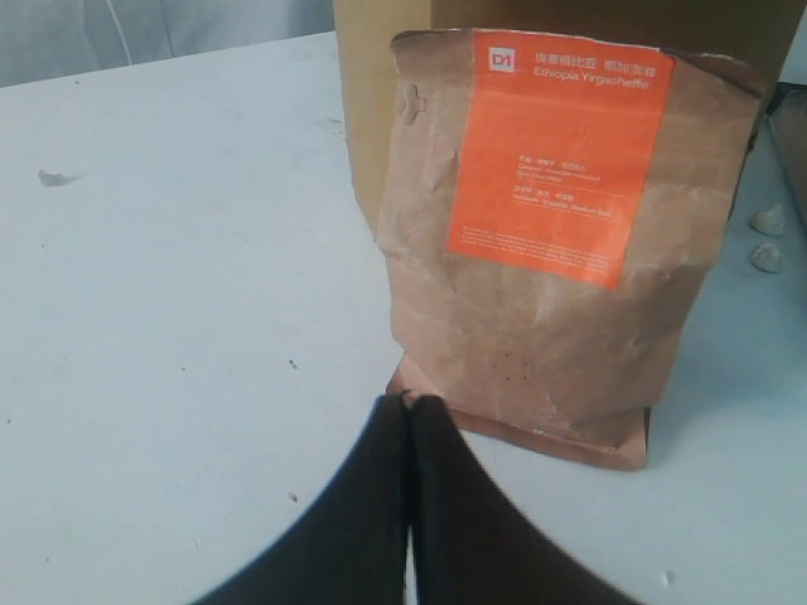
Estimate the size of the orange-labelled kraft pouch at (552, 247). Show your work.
Real size ≈ 18.1 cm
Opposite edges: (526, 445), (581, 38)
Size in pixels = √((581 − 526)² + (445 − 38)²) = 411 px
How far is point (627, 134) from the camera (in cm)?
23.4
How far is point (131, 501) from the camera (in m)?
0.282
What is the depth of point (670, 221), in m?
0.233
